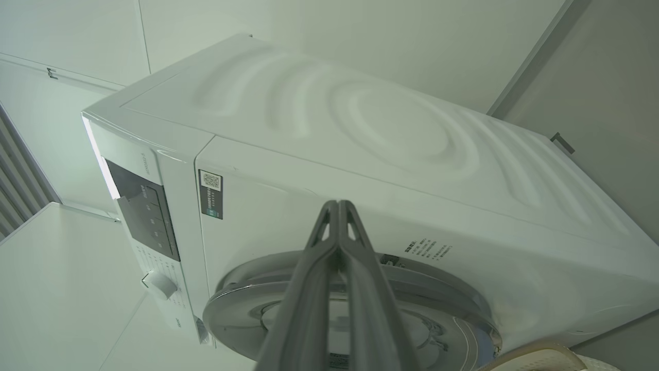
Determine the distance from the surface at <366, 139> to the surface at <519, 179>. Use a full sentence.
From the surface at <366, 139> to the surface at <519, 179> it is 0.249 m.

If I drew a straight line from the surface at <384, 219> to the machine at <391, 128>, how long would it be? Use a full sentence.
The distance separating the surface at <384, 219> and the machine at <391, 128> is roughly 0.185 m.

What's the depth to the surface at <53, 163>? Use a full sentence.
Looking through the camera, the surface at <53, 163> is about 1.049 m away.

